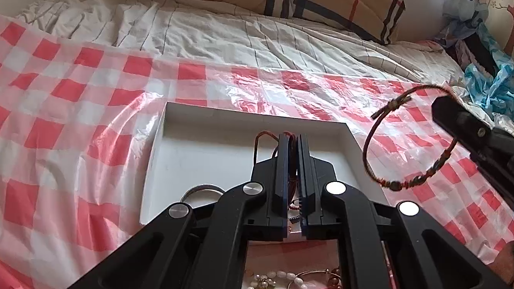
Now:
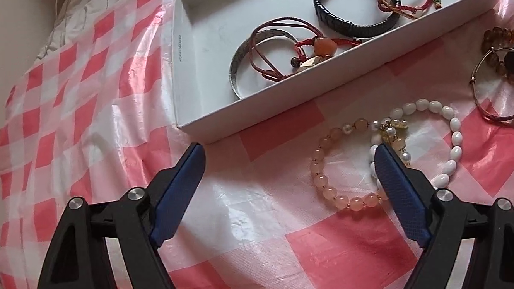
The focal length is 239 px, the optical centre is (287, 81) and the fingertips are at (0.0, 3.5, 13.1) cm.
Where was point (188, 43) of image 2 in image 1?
[157, 152]
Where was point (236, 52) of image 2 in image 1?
[189, 190]
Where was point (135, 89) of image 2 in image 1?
[101, 156]
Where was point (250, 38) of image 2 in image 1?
[202, 185]
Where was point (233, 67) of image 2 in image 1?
[183, 198]
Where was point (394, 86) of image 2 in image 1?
[279, 258]
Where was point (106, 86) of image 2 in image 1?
[76, 128]
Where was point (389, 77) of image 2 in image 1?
[278, 252]
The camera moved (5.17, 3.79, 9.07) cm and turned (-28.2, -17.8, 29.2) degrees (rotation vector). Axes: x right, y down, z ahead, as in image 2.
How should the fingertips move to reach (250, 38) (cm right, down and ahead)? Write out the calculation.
Same point in image 1: (202, 185)
Lens distortion: significant, but it mostly cancels in the depth
Corrected for the turn = (202, 185) rotated by (28.2, 17.8, -29.2) degrees = (307, 70)
Shift in x = 307 − 250 = 57 px
Pixels from centre = 307 − 287 = 20 px
Depth = (focal length × move right − pixels from centre × move ahead) / shift = (239 × 5.17 − 20 × 9.07) / 57 = (1235.63 − 181.4) / 57 = 1054.23 / 57 = 18.5 cm
Right of the camera = (x − centre x) × depth / focal length = (250 − 287) × 18.5 / 239 = -2.9 cm
Down from the camera = (y − centre y) × depth / focal length = (38 − 81) × 18.5 / 239 = -3.3 cm
Offset = (right, down, depth) − fingertips = (-2.9, -3.3, 18.5) − (0.0, 3.5, 13.1) = (-2.9, -6.8, 5.4) cm
Is that point where the fingertips would close? no
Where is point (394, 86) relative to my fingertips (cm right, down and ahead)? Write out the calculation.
Same point in image 1: (279, 258)
Lens distortion: too large to triangulate
Depth ≈ 15.1 cm
Right of the camera ≈ 7.2 cm
Down from the camera ≈ 0.3 cm
Offset = (right, down, depth) − fingertips = (7.2, 0.3, 15.1) − (0.0, 3.5, 13.1) = (7.2, -3.2, 2.0) cm
Is that point where the fingertips would close? no
